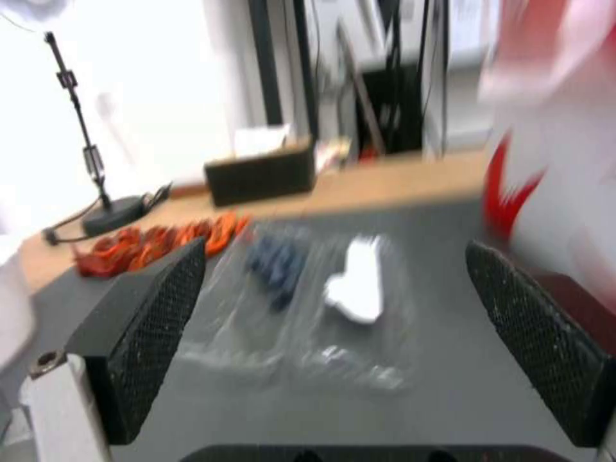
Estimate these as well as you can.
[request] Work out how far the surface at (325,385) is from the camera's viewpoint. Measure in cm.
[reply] 25.9 centimeters
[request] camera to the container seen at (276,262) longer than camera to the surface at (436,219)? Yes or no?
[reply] no
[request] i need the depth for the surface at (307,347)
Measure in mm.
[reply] 299 millimeters
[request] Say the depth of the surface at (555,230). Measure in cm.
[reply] 27.9 centimeters
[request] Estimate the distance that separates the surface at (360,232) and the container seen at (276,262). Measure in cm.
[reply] 14.8 centimeters
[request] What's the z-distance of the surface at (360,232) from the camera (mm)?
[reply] 467 millimeters
